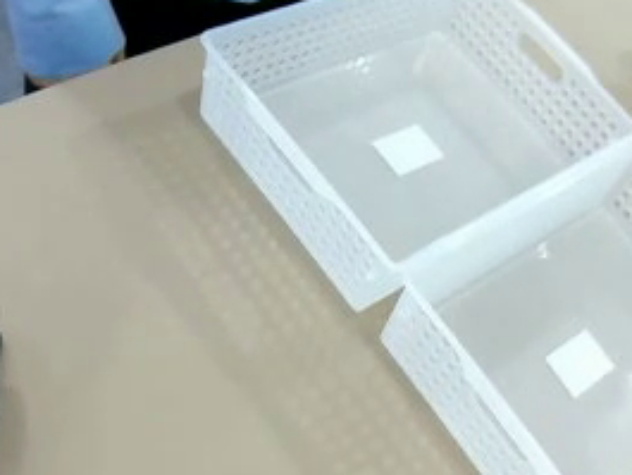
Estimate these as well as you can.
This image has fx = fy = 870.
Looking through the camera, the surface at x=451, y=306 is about 23.6 inches away.
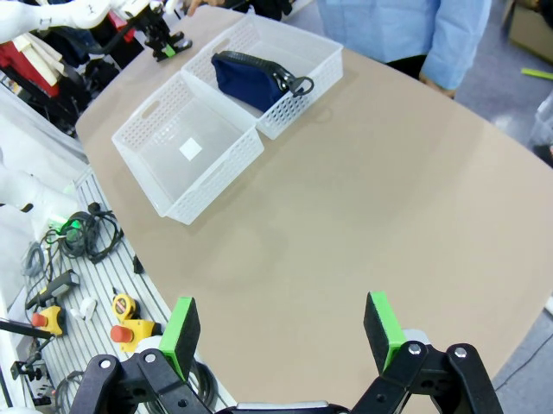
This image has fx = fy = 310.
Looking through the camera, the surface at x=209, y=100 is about 23.7 inches away.
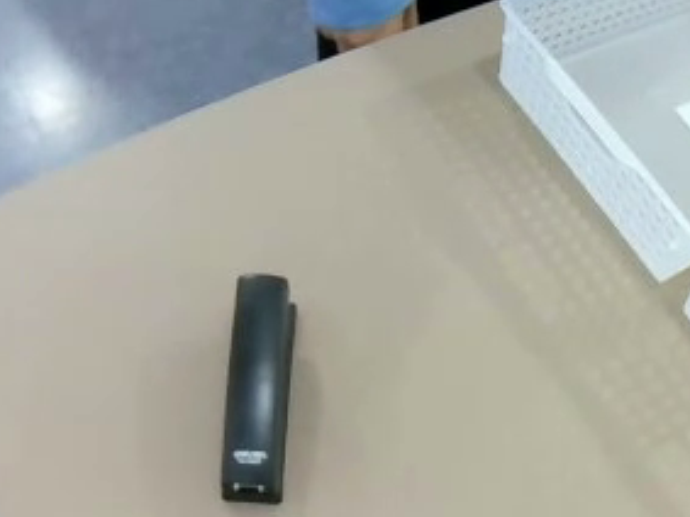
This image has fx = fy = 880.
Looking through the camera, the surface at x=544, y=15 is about 23.0 inches away.
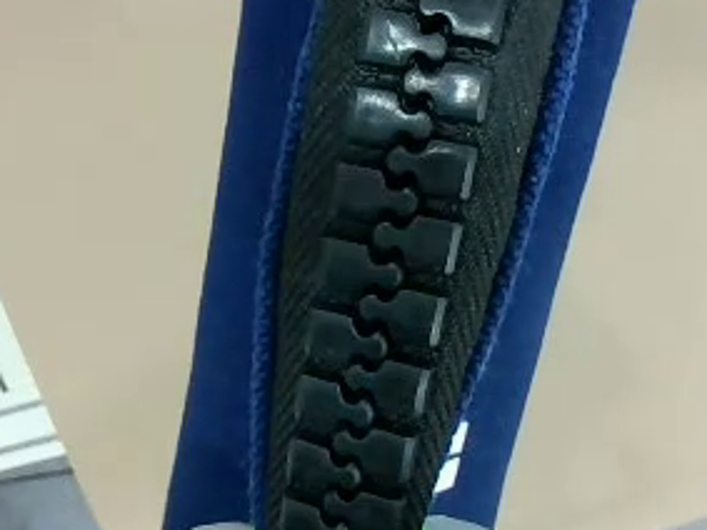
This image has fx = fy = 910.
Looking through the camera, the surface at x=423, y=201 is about 3.5 inches away.
